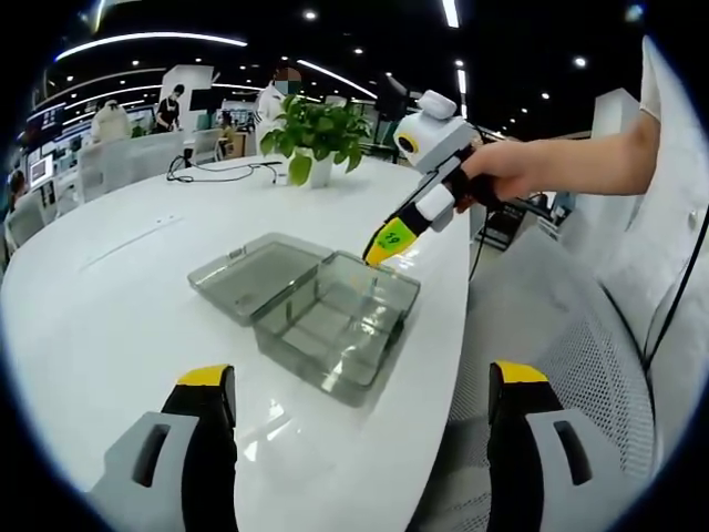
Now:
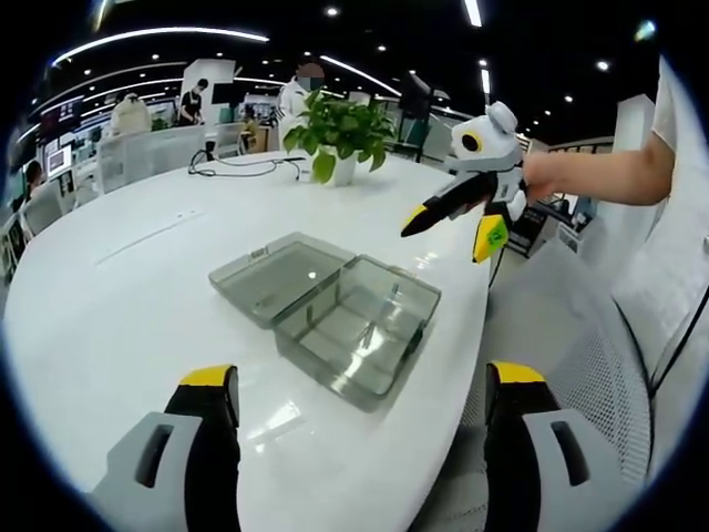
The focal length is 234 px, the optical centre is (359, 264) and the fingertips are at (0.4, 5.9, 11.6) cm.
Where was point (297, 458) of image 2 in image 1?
[286, 456]
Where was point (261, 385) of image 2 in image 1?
[244, 382]
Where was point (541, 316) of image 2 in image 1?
[523, 304]
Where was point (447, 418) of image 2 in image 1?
[438, 412]
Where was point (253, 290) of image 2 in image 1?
[232, 290]
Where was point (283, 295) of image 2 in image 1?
[261, 293]
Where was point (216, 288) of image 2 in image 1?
[196, 289]
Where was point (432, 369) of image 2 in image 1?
[415, 360]
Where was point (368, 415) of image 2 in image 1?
[354, 409]
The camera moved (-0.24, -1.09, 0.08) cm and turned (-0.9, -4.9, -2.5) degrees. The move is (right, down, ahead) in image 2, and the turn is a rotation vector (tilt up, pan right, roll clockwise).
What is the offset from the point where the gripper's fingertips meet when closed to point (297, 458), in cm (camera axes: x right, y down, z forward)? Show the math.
Same point in image 1: (286, 456)
Lens distortion: too large to triangulate
Depth ~ 12.9 cm
Right of the camera ~ -4.8 cm
Down from the camera ~ 15.0 cm
From the fingertips = (right, down, depth) - fingertips = (-4.8, 15.0, 12.9) - (0.4, 5.9, 11.6) = (-5.2, 9.1, 1.3) cm
If I closed now, would that point be between the fingertips? no
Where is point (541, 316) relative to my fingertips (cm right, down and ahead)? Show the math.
Same point in image 1: (523, 304)
Lens distortion: too large to triangulate
Depth ~ 22.4 cm
Right of the camera ~ 23.0 cm
Down from the camera ~ 6.6 cm
From the fingertips = (right, down, depth) - fingertips = (23.0, 6.6, 22.4) - (0.4, 5.9, 11.6) = (22.6, 0.7, 10.8) cm
If I closed now, would that point be between the fingertips? no
